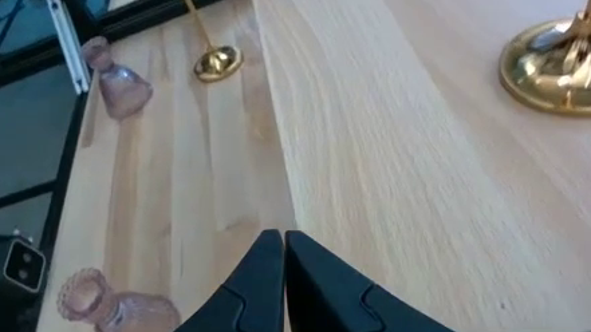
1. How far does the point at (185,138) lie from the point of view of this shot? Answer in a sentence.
The point at (185,138) appears at a camera distance of 49.6cm.
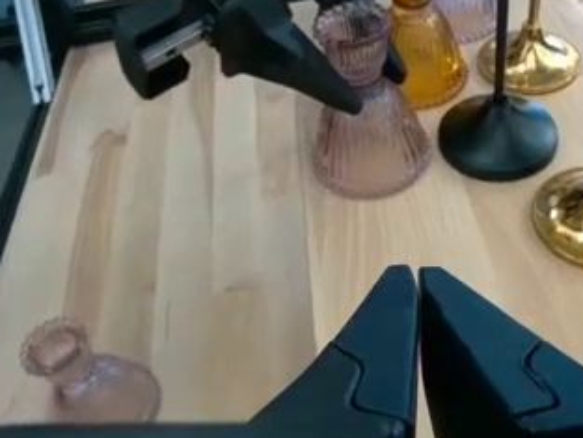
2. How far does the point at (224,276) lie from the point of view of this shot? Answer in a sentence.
The point at (224,276) appears at a camera distance of 50.4cm.
